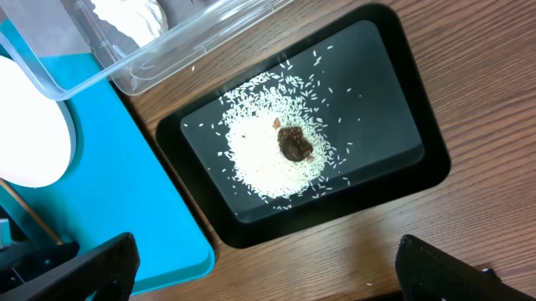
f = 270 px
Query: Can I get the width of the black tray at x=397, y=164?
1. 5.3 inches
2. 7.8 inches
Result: 2
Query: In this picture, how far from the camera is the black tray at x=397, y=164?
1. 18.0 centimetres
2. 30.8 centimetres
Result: 2
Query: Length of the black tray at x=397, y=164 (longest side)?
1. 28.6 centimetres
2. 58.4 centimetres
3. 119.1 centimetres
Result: 1
